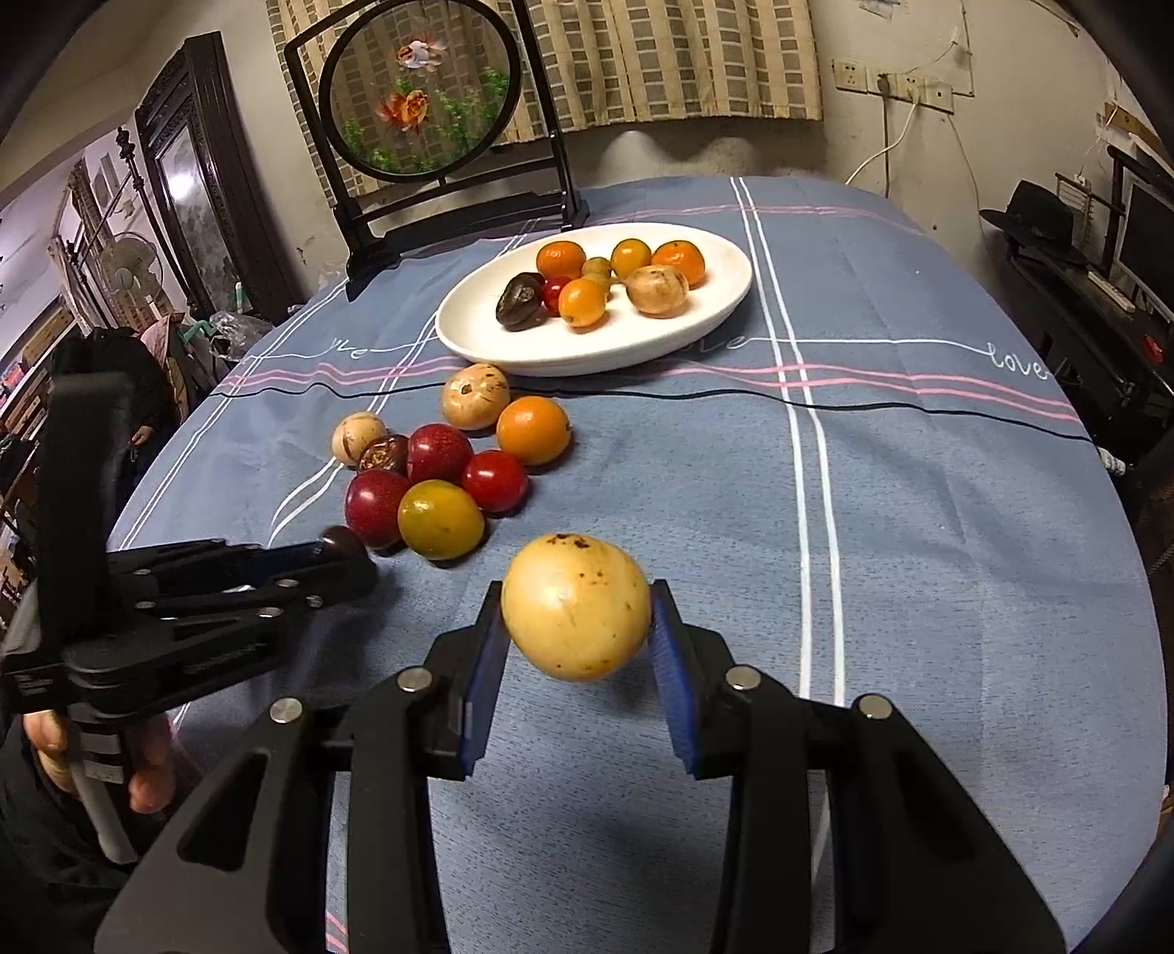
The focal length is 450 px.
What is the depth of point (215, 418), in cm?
41.9
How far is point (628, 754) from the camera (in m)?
0.136
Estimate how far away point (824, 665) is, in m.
0.138
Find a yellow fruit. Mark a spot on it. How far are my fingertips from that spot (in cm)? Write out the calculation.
Where the fingertips would meet: at (585, 603), depth: about 12.9 cm
Yellow fruit: at (577, 606), depth: about 9.8 cm
Ahead = object depth - fingertip depth = 9.8 - 12.9 = -3.1 cm
Right of the fingertips: about -0.2 cm
Down from the fingertips: about -0.8 cm
Total distance = sqrt(ahead^2 + right^2 + down^2) = sqrt((-3.1)^2 + (-0.2)^2 + (-0.8)^2) = 3.2 cm
